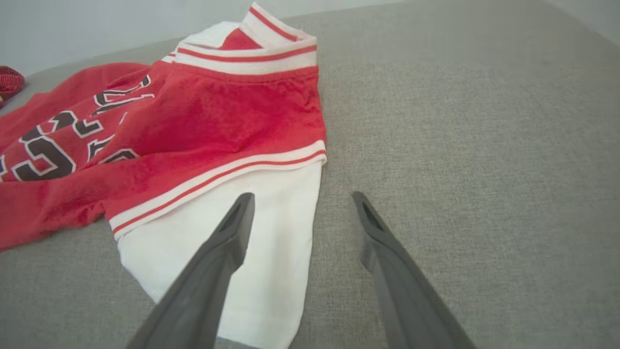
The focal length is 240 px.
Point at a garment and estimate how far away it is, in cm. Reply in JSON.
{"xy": [138, 147], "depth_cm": 16.9}
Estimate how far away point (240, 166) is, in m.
0.16
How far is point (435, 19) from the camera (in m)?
0.27
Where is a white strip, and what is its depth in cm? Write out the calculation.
Pixel: (300, 61)
Edges: (190, 65), (315, 62)
Span in the image = √((315 − 190)² + (65 − 62)²) = 125 px
True span ≈ 8.6 cm
Depth = focal length × true span / span in the image = 240 × 8.6 / 125 = 16.5 cm
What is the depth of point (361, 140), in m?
0.17
